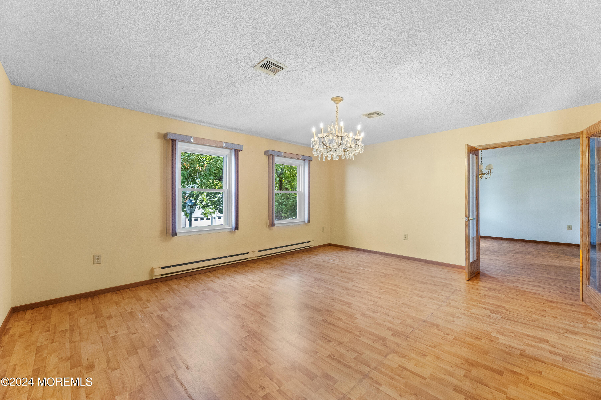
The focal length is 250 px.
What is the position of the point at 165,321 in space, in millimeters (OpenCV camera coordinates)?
(-1404, 1270, 2590)

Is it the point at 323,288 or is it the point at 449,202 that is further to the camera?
the point at 449,202

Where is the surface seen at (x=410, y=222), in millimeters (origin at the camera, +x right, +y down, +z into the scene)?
(2356, 487, 5297)

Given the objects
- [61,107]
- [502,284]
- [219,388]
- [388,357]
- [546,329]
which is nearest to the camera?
[219,388]

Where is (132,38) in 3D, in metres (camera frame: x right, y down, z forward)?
(-1.37, -1.31, 2.02)

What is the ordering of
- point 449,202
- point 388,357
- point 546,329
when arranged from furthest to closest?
point 449,202, point 546,329, point 388,357

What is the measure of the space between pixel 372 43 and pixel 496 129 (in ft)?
11.4

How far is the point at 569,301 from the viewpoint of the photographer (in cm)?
310

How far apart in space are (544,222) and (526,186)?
1.10m

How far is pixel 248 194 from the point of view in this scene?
505cm

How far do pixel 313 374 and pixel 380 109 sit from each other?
3.38 m

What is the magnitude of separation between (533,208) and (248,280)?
8426 millimetres

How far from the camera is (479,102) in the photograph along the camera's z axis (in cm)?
339

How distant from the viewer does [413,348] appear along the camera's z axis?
6.97 feet

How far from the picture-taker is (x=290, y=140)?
5629mm

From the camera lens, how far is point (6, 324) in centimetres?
251

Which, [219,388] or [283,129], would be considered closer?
[219,388]

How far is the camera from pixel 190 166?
4.34 metres

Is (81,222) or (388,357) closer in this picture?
(388,357)

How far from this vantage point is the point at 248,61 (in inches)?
93.3

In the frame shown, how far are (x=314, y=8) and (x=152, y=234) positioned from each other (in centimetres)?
370

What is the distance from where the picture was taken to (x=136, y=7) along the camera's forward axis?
171 cm

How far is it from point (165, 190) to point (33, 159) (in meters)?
1.48
